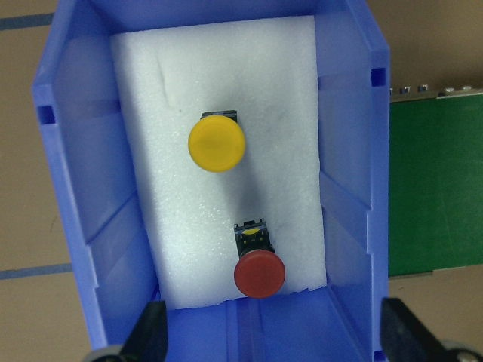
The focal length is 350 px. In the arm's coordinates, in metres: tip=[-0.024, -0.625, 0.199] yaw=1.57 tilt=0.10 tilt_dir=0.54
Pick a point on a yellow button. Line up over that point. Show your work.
Yellow button: at (216, 139)
Going straight down, the gripper lands at: (248, 208)
Error right in the picture ~ -0.024 m
Error up in the picture ~ 0.071 m
Picture right, in the arm's axes = (cos(yaw), sin(yaw)) = (cos(1.57), sin(1.57)) = (0.001, 1.000)
Picture up, in the arm's axes = (-sin(yaw), cos(yaw)) = (-1.000, 0.001)
Move = error right * picture right + error up * picture up = -0.024 * (0.001, 1.000) + 0.071 * (-1.000, 0.001) = (-0.071, -0.024) m
Goal = tip + move = (-0.024, -0.625) + (-0.071, -0.024) = (-0.095, -0.649) m
Length of the move = sqrt((-0.071)**2 + (-0.024)**2) = 0.075 m
Lined up before moving (within 0.02 m)? 0.075 >= 0.02, so no
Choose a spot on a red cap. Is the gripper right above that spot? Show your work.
Red cap: at (260, 269)
Going straight down, the gripper lands at: (248, 208)
Error right in the picture ~ 0.004 m
Error up in the picture ~ -0.026 m
Picture right, in the arm's axes = (cos(yaw), sin(yaw)) = (cos(1.57), sin(1.57)) = (0.001, 1.000)
Picture up, in the arm's axes = (-sin(yaw), cos(yaw)) = (-1.000, 0.001)
Move = error right * picture right + error up * picture up = 0.004 * (0.001, 1.000) + (-0.026) * (-1.000, 0.001) = (0.026, 0.004) m
Goal = tip + move = (-0.024, -0.625) + (0.026, 0.004) = (0.002, -0.621) m
Length of the move = sqrt(0.026**2 + 0.004**2) = 0.026 m
Lined up (within 0.02 m)? 0.026 >= 0.02, so no
